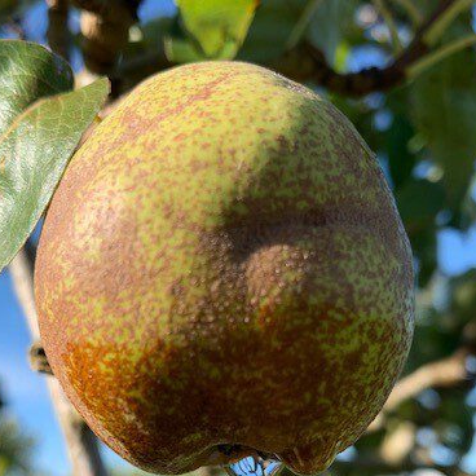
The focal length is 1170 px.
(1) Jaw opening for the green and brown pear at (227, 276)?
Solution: 7.6 centimeters.
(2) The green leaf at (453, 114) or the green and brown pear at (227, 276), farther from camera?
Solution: The green leaf.
